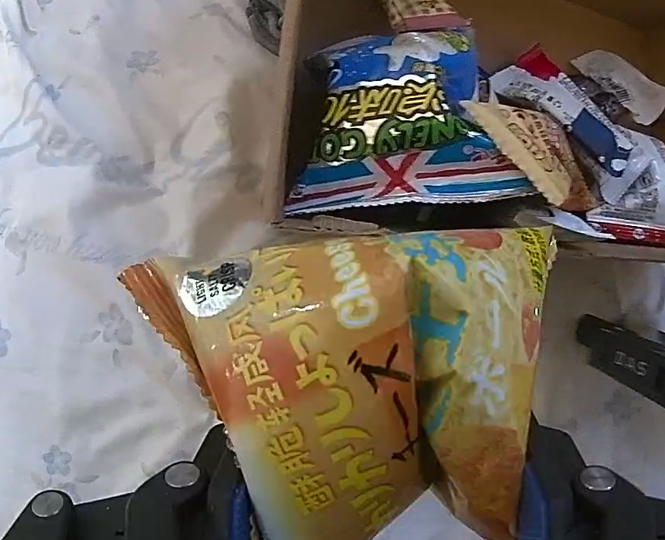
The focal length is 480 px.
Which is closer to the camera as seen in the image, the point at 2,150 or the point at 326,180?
the point at 326,180

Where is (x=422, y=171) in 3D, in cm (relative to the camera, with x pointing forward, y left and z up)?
(18.5, -3.5, 3.9)

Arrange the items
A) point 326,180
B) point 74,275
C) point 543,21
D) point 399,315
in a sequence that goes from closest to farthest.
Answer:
point 399,315 → point 326,180 → point 74,275 → point 543,21

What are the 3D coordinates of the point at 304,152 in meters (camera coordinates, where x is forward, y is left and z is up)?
(0.193, 0.012, 0.048)

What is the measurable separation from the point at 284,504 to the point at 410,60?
0.550 feet

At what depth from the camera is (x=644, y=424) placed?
9.45 inches

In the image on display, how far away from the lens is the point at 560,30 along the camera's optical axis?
0.27 metres

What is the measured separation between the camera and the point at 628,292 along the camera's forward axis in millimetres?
270

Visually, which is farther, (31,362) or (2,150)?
(2,150)

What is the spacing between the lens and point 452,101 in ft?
0.58

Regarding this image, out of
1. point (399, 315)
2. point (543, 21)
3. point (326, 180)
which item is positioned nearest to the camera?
point (399, 315)

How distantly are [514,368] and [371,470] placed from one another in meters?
0.03

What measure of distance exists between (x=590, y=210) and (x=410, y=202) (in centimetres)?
11.9

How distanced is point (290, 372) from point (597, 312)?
25.0 centimetres

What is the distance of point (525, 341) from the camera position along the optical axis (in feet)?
0.27

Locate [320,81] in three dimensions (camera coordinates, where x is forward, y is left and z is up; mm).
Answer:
(194, 7, 81)

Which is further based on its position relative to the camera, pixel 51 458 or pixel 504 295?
pixel 51 458

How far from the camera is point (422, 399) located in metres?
0.08

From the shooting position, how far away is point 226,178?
24.7 cm

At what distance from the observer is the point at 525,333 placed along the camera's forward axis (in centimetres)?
8.3

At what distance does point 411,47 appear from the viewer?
181 mm

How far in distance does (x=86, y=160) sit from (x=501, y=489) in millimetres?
258

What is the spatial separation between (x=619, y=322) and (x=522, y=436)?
235mm
